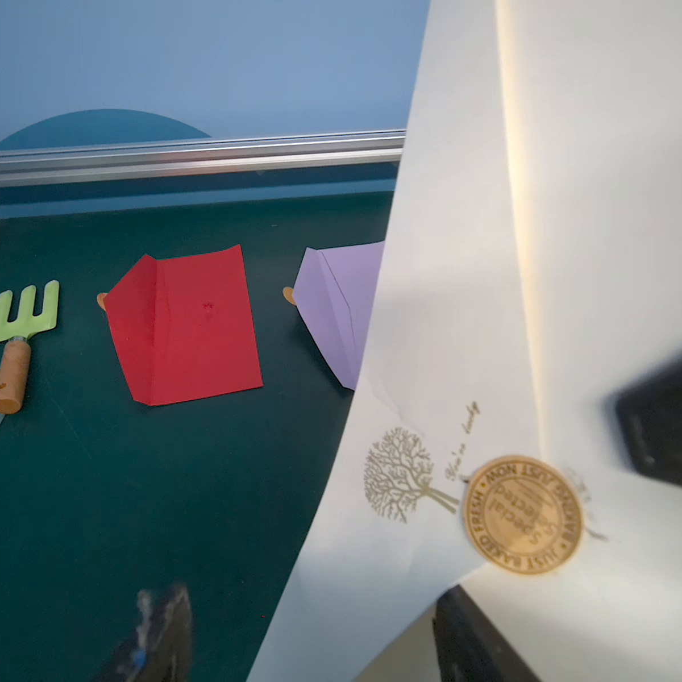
Question: How far in front of the end effector tip, along its axis, is the purple envelope? I need it in inches. Roughly is fine.
Answer: The purple envelope: 16 inches.

Question: Please say if the purple envelope is on the left or right of the tool.
Answer: Right.

